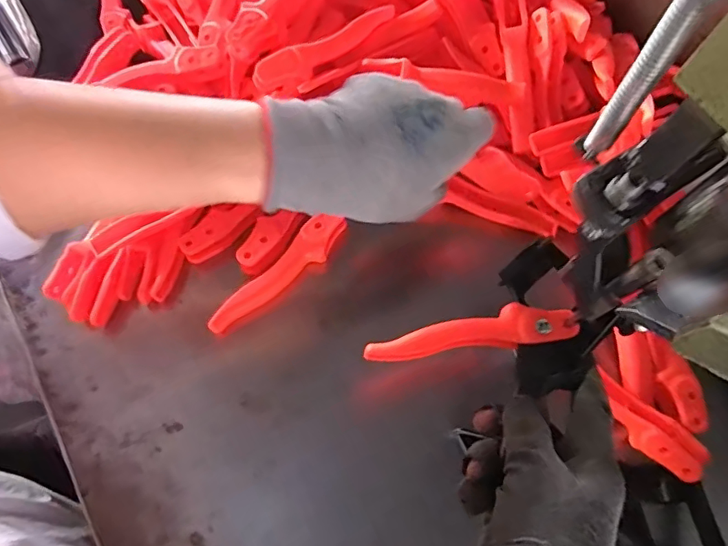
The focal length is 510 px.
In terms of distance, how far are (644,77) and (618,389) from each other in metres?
0.237

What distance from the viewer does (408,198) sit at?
0.286 metres

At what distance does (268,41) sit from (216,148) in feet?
0.718

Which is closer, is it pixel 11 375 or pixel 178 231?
pixel 178 231

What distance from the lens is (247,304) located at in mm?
370

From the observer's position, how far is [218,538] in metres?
0.322

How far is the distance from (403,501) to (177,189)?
0.765 ft

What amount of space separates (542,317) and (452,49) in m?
0.247

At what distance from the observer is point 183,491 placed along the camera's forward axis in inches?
13.03

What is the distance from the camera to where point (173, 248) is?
38.6 cm

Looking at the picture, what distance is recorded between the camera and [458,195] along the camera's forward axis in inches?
15.93

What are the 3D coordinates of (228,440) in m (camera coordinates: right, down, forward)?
(-0.091, 0.113, 0.346)

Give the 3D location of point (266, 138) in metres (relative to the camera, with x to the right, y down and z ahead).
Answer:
(-0.046, -0.064, 0.242)

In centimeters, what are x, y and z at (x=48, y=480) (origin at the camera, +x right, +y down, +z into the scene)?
(-25.2, 16.6, 41.0)

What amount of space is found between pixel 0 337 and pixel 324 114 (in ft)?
2.493

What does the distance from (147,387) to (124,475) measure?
0.188ft

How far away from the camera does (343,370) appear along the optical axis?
36.4 cm

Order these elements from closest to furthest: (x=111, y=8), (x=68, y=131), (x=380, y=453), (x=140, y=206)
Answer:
1. (x=68, y=131)
2. (x=140, y=206)
3. (x=380, y=453)
4. (x=111, y=8)

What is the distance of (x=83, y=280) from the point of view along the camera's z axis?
36.5 cm

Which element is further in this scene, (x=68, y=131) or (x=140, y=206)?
(x=140, y=206)

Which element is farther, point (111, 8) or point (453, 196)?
point (111, 8)

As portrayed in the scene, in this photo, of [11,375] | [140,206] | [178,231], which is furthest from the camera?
[11,375]

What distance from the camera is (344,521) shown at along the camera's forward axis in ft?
1.069
